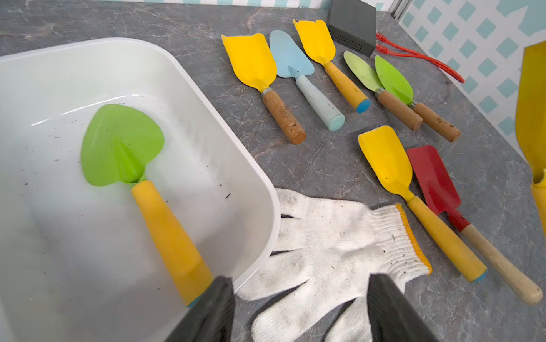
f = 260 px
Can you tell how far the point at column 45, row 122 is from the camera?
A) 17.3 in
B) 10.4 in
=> B
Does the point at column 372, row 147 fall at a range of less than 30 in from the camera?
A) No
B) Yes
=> B
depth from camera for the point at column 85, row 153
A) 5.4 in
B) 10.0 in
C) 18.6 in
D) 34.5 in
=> B
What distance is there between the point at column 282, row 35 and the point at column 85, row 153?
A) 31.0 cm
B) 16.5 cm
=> A
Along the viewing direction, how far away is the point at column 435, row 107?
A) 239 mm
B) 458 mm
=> B
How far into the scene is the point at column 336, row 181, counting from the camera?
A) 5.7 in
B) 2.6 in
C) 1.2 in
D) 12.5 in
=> D
